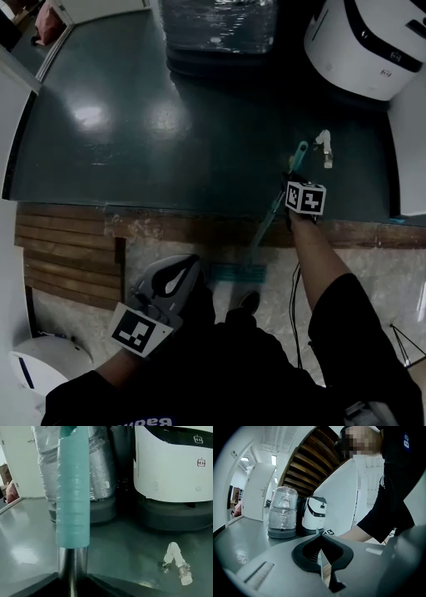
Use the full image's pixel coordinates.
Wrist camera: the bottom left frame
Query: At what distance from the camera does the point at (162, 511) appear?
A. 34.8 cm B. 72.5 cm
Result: B.
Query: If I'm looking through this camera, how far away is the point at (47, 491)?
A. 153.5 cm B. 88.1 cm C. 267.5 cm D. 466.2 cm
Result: B.
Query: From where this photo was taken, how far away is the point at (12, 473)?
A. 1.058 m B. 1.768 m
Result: B.
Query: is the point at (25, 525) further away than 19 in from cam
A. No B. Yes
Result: B.
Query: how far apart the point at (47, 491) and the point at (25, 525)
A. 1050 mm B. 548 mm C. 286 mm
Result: B.
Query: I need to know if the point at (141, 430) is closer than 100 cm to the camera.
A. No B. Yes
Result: B.
